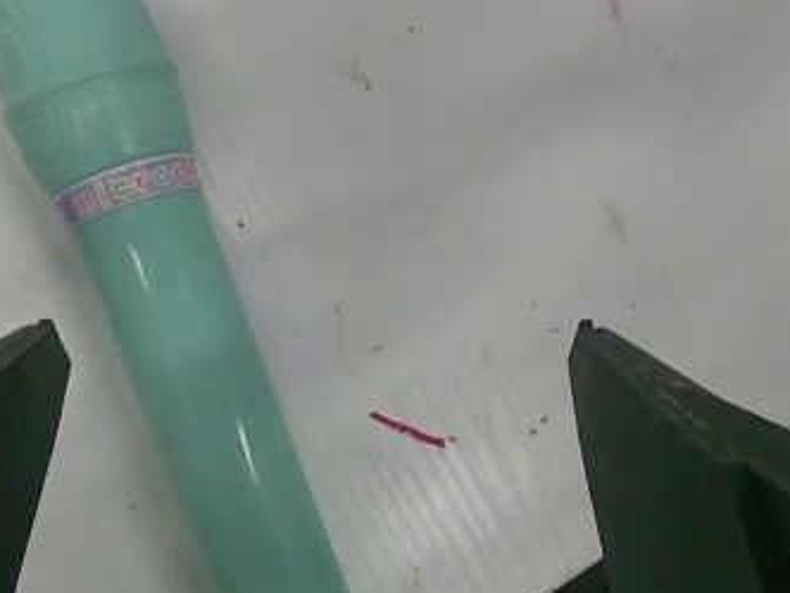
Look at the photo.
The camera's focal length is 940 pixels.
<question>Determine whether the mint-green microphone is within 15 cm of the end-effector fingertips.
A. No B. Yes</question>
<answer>B. Yes</answer>
